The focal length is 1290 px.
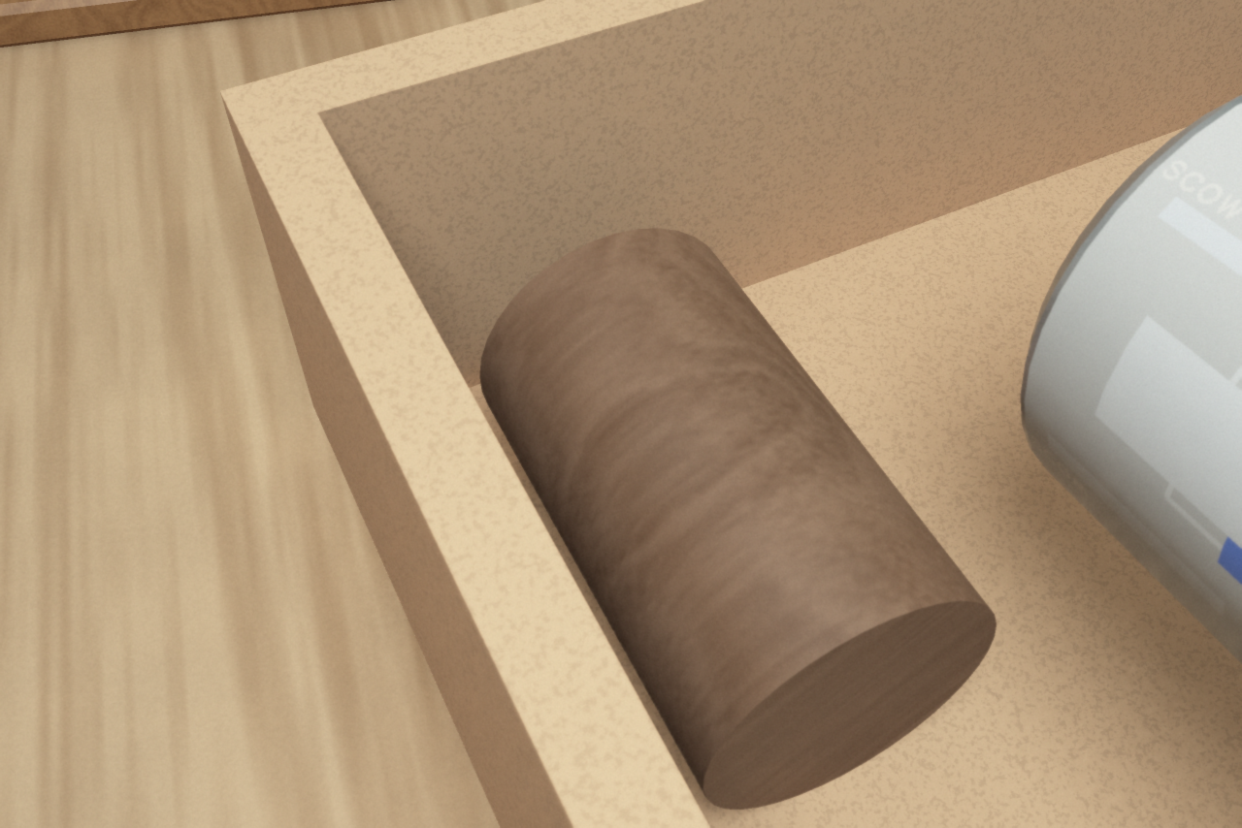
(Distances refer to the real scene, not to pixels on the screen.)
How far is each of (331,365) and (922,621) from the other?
90mm

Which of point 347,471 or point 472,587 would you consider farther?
point 347,471

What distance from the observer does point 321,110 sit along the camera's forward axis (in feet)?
0.630

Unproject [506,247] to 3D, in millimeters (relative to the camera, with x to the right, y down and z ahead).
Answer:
(-20, -30, 229)

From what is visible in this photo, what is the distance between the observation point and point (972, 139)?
0.268 meters

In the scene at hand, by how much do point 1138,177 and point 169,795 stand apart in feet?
0.547

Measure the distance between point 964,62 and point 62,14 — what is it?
22.2 centimetres

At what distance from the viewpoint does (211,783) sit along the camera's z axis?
0.204 metres

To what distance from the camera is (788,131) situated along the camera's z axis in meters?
0.241

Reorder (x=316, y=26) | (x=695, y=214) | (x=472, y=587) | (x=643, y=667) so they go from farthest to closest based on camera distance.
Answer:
(x=316, y=26)
(x=695, y=214)
(x=643, y=667)
(x=472, y=587)

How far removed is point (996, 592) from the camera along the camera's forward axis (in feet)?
0.729

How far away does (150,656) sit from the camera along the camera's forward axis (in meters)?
0.219

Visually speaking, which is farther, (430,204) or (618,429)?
(430,204)

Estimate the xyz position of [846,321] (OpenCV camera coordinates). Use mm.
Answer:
(46, -19, 263)

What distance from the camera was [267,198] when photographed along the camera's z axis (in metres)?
0.185

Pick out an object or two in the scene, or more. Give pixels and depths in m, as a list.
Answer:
- cylinder (727, 519): 0.176 m

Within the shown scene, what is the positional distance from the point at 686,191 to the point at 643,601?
90mm

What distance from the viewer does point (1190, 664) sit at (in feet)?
0.700
